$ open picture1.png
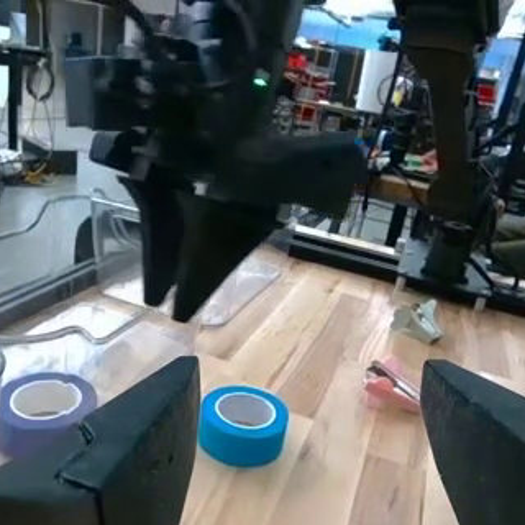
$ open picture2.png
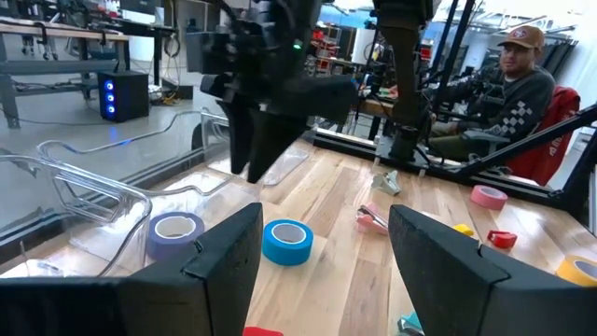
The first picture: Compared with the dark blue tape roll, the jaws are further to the right in the image.
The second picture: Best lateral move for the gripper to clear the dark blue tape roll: right.
